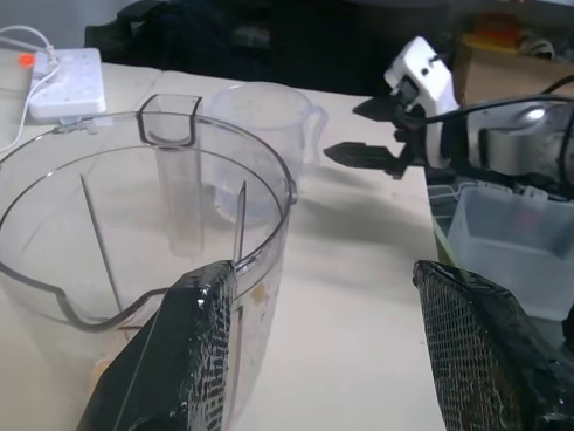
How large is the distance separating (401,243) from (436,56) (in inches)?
6.75

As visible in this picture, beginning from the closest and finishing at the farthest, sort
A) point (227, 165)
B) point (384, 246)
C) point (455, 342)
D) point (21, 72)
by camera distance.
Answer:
point (455, 342), point (227, 165), point (384, 246), point (21, 72)

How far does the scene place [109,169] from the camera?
24.5cm

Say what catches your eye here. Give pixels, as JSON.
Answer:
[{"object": "jar", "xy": [131, 225]}]

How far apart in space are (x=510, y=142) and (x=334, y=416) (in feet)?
0.837

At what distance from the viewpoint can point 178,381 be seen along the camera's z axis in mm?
59

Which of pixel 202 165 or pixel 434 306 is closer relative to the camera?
pixel 434 306

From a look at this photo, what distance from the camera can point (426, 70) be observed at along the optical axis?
404 mm

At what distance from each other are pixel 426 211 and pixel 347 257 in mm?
123

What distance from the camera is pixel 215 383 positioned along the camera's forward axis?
73 millimetres

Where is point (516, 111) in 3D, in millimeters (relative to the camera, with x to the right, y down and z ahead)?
(188, -85, 382)

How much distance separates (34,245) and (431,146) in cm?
33.4

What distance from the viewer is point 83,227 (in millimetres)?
247

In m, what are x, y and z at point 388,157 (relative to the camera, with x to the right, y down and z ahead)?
(0.101, -0.058, 0.465)

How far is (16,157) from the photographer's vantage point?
7.89 inches

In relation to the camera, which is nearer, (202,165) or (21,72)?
(202,165)

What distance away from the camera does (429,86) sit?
40.0 cm

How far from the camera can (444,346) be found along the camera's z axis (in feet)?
0.282
